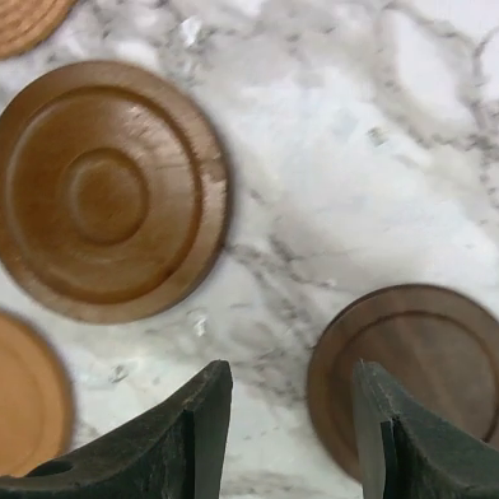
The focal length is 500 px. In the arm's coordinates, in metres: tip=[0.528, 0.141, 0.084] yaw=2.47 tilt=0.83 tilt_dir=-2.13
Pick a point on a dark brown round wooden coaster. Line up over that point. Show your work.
Dark brown round wooden coaster: at (455, 357)
Going straight down, the gripper lands at: (314, 342)
Error right in the image ≈ 0.057 m
Error up in the image ≈ -0.004 m
Image right, in the arm's axes = (cos(yaw), sin(yaw)) = (cos(2.47), sin(2.47)) = (-0.783, 0.622)
Image up, in the arm's axes = (-sin(yaw), cos(yaw)) = (-0.622, -0.783)
Move = error right × image right + error up × image up = 0.057 × (-0.783, 0.622) + (-0.004) × (-0.622, -0.783) = (-0.042, 0.039) m
Goal = tip + move = (0.528, 0.141) + (-0.042, 0.039) = (0.486, 0.180) m
Length of the move = √((-0.042)² + 0.039²) = 0.057 m
Lined up already (within 0.02 m)? 0.057 ≥ 0.02, so no
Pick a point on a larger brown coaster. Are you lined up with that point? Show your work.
Larger brown coaster: at (103, 172)
Going straight down, the gripper lands at: (314, 342)
Error right in the image ≈ -0.089 m
Error up in the image ≈ 0.072 m
Image right, in the arm's axes = (cos(yaw), sin(yaw)) = (cos(2.47), sin(2.47)) = (-0.783, 0.622)
Image up, in the arm's axes = (-sin(yaw), cos(yaw)) = (-0.622, -0.783)
Move = error right × image right + error up × image up = -0.089 × (-0.783, 0.622) + 0.072 × (-0.622, -0.783) = (0.025, -0.112) m
Goal = tip + move = (0.528, 0.141) + (0.025, -0.112) = (0.553, 0.029) m
Length of the move = √(0.025² + (-0.112)²) = 0.115 m
Lined up (within 0.02 m)? 0.115 ≥ 0.02, so no
